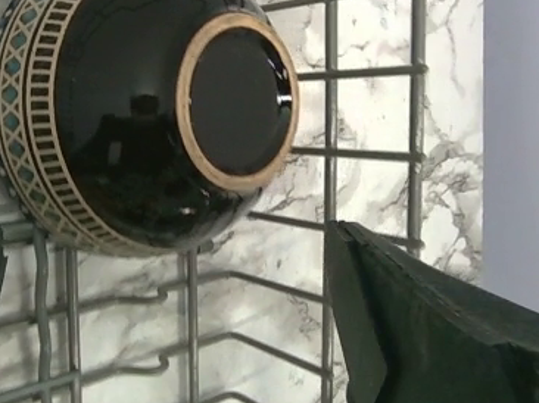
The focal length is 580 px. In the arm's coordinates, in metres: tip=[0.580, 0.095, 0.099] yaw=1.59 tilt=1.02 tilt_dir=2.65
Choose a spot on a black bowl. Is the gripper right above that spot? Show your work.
Black bowl: at (142, 102)
Spot straight below the gripper: (113, 226)
Gap right in the image ≈ 0.001 m
Gap up in the image ≈ 0.036 m
Image right, in the arm's axes = (cos(yaw), sin(yaw)) = (cos(1.59), sin(1.59)) = (-0.019, 1.000)
Image up, in the arm's axes = (-sin(yaw), cos(yaw)) = (-1.000, -0.019)
Move = gap right · image right + gap up · image up = 0.001 · (-0.019, 1.000) + 0.036 · (-1.000, -0.019) = (-0.036, 0.000) m
New position = tip + move = (0.580, 0.095) + (-0.036, 0.000) = (0.544, 0.095) m
Distance to move = √((-0.036)² + 0.000²) = 0.036 m
Lined up (within 0.02 m)? 0.036 ≥ 0.02, so no
